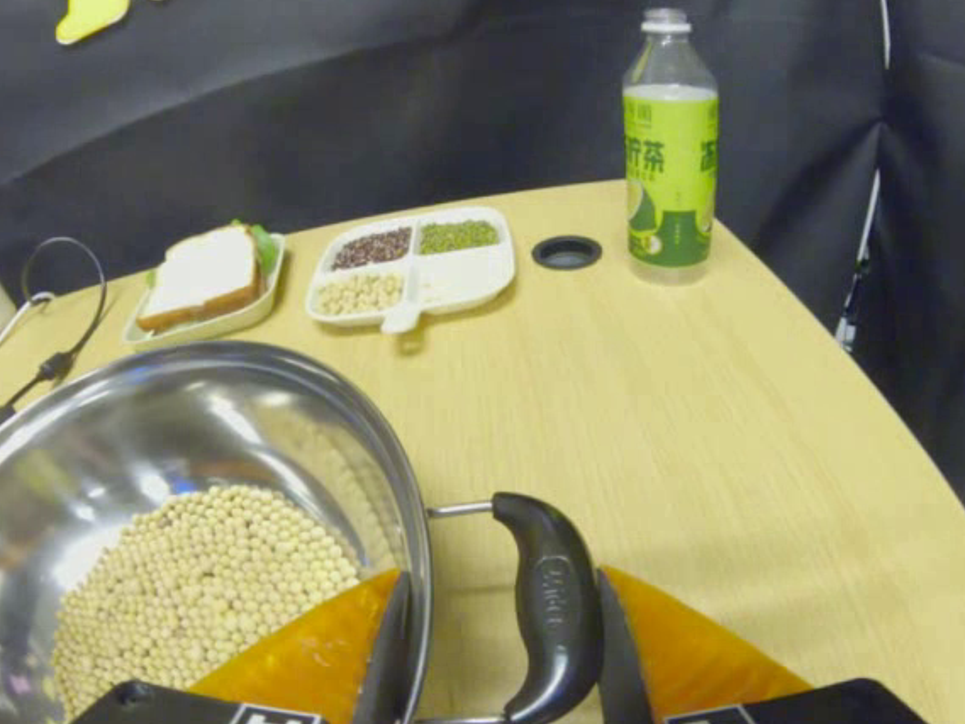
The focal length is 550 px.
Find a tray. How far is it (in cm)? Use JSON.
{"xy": [455, 280], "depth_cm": 40.1}
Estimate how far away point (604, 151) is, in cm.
65.5
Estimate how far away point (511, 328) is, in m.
0.361
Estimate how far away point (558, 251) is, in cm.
43.2
